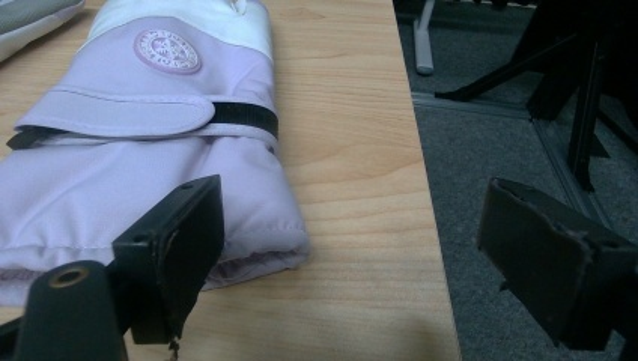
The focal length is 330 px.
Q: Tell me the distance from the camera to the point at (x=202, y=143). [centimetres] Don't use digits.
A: Thirteen centimetres
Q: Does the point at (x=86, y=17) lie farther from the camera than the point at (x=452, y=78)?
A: No
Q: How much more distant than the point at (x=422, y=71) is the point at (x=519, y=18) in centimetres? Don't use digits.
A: Fifty-three centimetres
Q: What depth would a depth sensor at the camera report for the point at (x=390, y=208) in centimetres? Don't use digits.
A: Fifteen centimetres
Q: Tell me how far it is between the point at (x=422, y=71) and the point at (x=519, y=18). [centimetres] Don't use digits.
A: One hundred four centimetres
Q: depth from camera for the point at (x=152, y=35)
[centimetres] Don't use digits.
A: Sixteen centimetres
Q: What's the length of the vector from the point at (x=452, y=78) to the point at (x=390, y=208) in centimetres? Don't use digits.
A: One hundred forty-five centimetres
